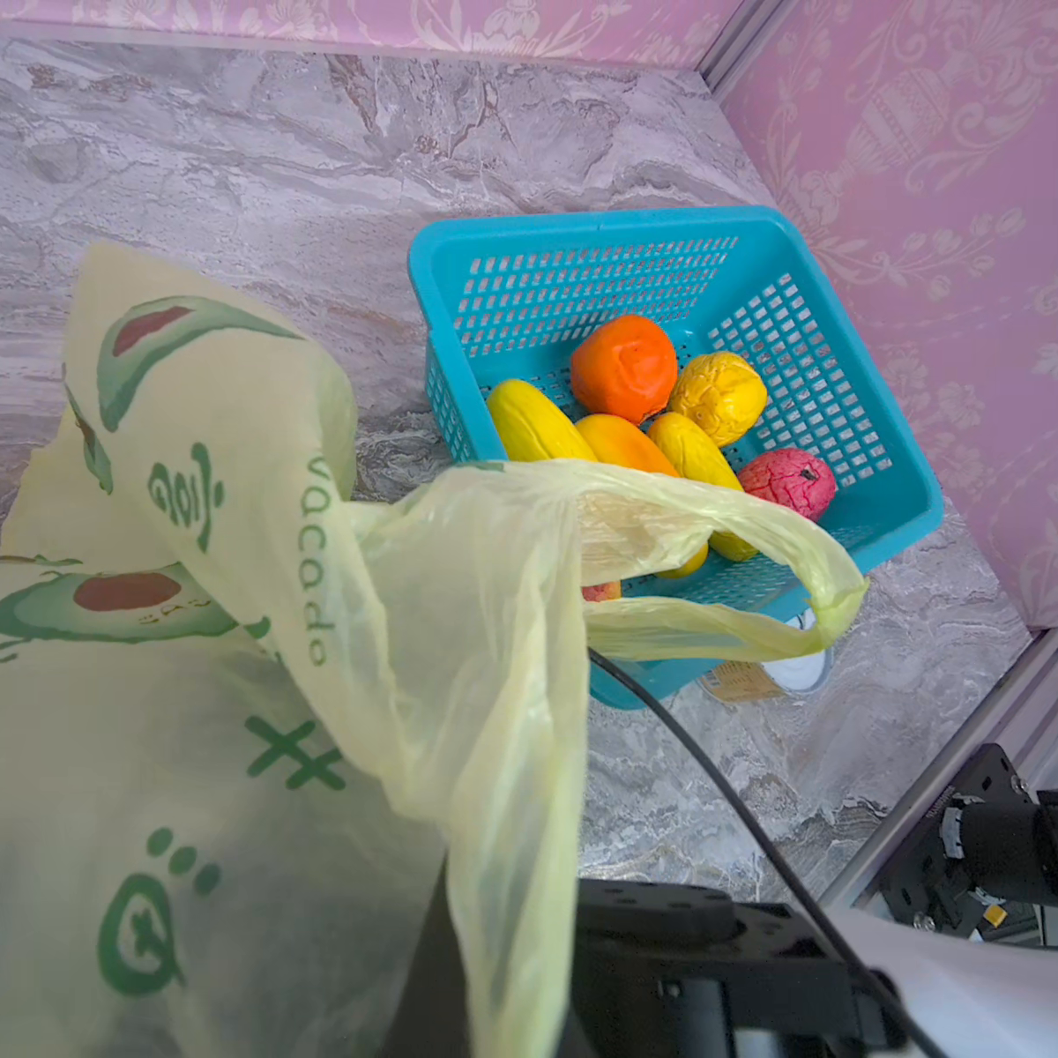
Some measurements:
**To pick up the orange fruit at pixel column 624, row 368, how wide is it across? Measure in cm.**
Probably around 7.3cm.

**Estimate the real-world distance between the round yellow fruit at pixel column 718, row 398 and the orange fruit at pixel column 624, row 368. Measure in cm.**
About 8.7cm.

